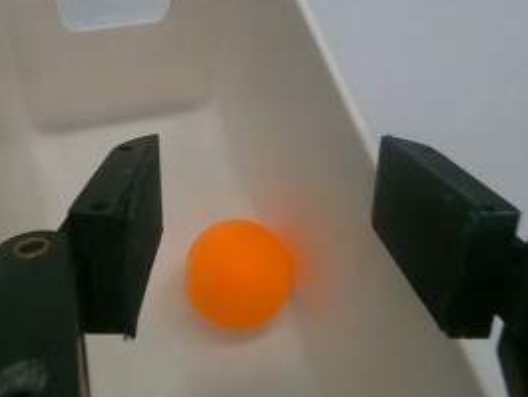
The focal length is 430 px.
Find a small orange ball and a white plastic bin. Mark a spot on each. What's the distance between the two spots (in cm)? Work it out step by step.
Small orange ball: at (238, 274), depth ≈ 16.7 cm
White plastic bin: at (271, 74), depth ≈ 15.5 cm
Difference across the image ≈ 7.5 cm
Depth difference = 16.7 − 15.5 = 1.2 cm
Distance = √(difference across the image² + depth difference²) = √(7.5² + 1.2²) = 7.6 cm
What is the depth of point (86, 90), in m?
0.187
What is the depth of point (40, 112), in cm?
18.6
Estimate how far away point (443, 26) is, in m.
0.284
